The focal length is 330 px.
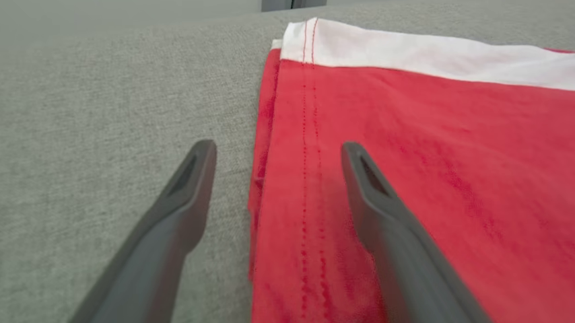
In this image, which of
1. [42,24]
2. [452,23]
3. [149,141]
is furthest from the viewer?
[42,24]

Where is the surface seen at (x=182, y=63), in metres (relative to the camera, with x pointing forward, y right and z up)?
(0.187, -0.062, 0.057)

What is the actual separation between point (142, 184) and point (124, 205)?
11mm

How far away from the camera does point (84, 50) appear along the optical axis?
19.2 centimetres

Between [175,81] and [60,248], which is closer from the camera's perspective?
[60,248]

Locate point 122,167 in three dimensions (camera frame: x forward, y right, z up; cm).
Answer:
(14.2, -7.1, -0.3)

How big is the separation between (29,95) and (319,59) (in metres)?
0.156

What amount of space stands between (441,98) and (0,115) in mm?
226

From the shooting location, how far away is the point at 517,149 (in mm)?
156

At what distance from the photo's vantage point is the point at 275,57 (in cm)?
19.2

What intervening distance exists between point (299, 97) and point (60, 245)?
0.386ft

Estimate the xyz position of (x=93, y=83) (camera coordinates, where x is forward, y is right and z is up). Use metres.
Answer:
(0.174, -0.105, 0.042)

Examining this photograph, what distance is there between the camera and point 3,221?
0.125m

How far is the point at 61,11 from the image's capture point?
400 millimetres

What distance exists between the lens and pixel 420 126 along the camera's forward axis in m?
0.156

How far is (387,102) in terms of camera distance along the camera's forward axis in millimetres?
165

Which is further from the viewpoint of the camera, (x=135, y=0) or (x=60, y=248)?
(x=135, y=0)

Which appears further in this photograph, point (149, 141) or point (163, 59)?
point (163, 59)

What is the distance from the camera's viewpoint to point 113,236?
12.4 cm

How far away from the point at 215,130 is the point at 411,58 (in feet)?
0.417

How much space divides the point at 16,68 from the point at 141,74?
0.074 m

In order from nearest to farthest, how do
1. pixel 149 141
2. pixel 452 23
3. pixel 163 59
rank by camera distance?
1. pixel 149 141
2. pixel 163 59
3. pixel 452 23

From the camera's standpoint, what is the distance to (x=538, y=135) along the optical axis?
164 millimetres
